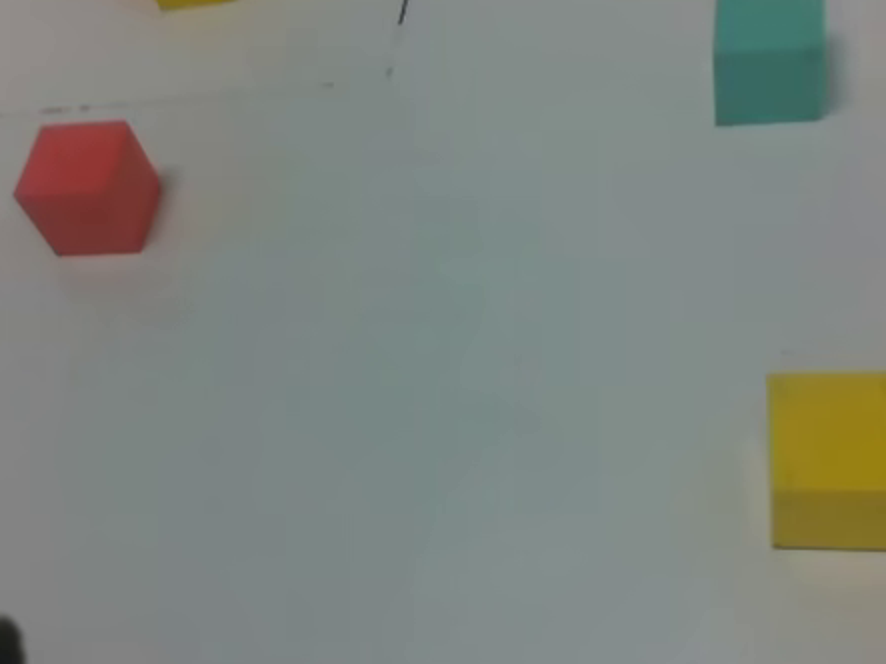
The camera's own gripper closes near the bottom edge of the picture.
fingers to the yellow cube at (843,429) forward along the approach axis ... 20.3 cm
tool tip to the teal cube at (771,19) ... 37.6 cm
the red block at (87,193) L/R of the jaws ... Left
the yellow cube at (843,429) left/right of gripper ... Right
